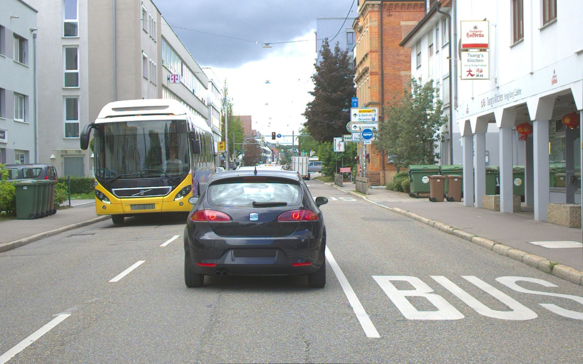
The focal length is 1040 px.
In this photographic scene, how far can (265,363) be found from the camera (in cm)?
807

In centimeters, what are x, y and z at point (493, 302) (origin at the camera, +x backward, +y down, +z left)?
(-1168, 139, -229)

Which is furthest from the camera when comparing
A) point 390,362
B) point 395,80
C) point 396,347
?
point 395,80

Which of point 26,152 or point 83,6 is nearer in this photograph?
point 26,152

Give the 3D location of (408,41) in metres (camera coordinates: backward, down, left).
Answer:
(-65.35, -8.54, -7.50)

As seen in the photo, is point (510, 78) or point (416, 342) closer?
point (416, 342)

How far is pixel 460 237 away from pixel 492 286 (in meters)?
9.06

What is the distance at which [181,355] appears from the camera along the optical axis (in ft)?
27.6

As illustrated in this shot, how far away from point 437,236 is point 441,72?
30.9 metres

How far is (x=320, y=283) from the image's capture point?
12113mm

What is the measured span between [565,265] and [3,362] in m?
8.80

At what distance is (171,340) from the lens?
9.12 metres

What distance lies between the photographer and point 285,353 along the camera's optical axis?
849cm

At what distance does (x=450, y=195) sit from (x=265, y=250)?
3036 centimetres

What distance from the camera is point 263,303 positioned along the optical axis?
11494 millimetres

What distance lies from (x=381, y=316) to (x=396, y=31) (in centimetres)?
5606

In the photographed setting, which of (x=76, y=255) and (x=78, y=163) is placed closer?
(x=76, y=255)

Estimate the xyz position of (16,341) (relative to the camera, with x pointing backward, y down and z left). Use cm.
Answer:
(-933, 146, 245)

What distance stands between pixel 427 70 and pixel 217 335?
4995 cm

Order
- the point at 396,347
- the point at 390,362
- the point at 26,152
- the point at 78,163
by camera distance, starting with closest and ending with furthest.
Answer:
1. the point at 390,362
2. the point at 396,347
3. the point at 26,152
4. the point at 78,163

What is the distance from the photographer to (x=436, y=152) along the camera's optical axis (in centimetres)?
4734

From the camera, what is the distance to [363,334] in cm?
950

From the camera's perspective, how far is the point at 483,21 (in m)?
29.6
